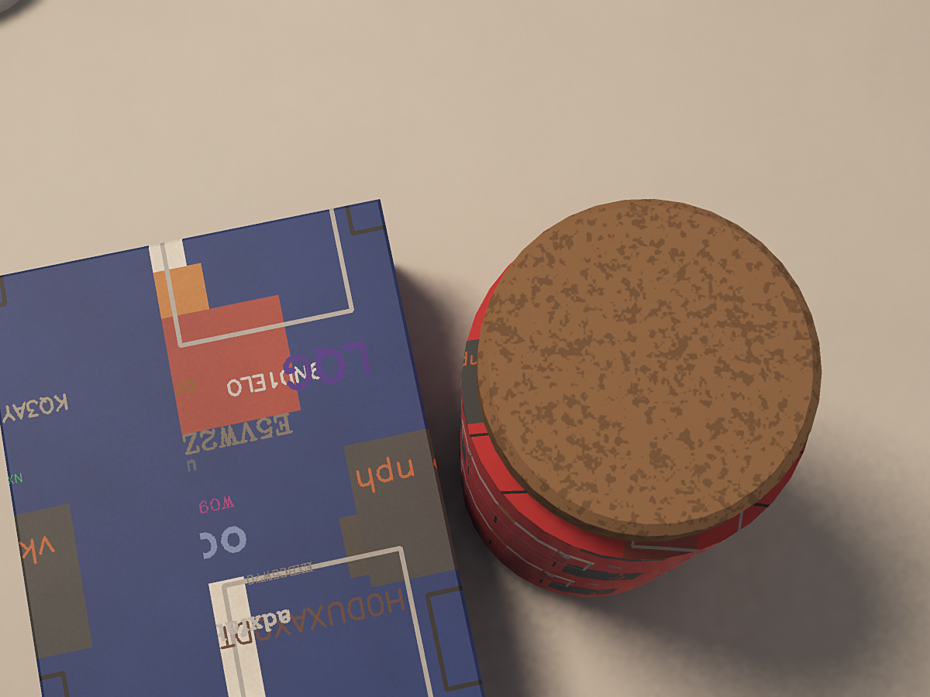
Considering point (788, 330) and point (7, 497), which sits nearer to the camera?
point (788, 330)

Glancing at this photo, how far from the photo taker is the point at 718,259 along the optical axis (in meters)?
0.298

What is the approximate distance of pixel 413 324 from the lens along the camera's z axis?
45.1 centimetres

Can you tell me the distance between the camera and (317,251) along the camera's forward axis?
393 mm

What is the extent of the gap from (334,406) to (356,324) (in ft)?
0.069

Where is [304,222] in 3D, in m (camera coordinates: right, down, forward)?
(-0.040, -0.031, 0.395)

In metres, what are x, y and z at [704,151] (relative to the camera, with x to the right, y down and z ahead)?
(0.069, -0.057, 0.462)

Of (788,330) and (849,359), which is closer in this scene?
(788,330)

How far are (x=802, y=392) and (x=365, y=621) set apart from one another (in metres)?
0.131

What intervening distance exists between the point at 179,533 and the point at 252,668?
0.036 m

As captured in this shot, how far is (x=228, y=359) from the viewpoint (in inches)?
15.25

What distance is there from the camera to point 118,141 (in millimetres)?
462

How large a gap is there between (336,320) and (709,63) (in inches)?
5.95

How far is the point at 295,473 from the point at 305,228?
6.1 cm

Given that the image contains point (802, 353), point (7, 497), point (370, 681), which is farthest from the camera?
point (7, 497)

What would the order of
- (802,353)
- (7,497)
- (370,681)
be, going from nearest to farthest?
1. (802,353)
2. (370,681)
3. (7,497)

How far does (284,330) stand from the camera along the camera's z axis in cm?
38.9

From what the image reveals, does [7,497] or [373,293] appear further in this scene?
[7,497]

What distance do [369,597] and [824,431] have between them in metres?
0.146

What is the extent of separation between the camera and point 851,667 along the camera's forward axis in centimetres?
43.2

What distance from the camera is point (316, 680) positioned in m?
0.371

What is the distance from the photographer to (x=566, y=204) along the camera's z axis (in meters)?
0.459

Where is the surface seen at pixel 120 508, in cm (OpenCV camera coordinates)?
(-8.2, 3.8, 38.0)
